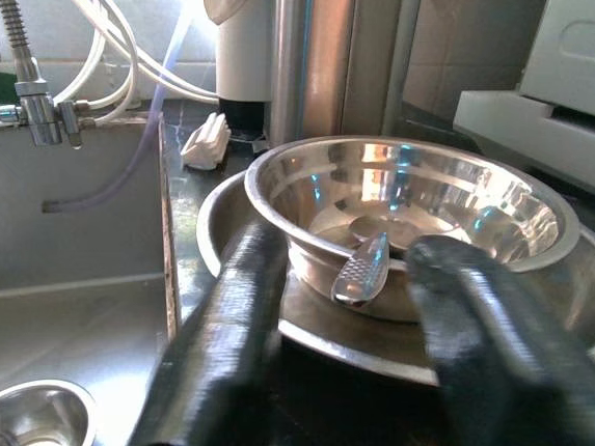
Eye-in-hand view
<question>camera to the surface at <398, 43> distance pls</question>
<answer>12.6 inches.</answer>
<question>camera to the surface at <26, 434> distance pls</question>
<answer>14.3 inches.</answer>
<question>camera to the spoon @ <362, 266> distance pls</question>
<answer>5.7 inches.</answer>
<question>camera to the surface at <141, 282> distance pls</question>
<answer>22.1 inches.</answer>
